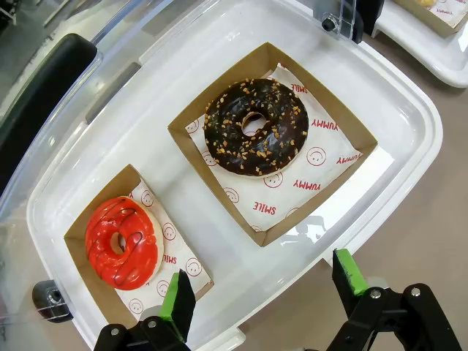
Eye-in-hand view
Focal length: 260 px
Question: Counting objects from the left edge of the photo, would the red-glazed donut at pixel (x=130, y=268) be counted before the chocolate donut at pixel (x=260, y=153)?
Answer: yes

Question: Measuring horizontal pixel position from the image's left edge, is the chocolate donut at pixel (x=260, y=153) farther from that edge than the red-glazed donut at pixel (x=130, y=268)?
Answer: yes

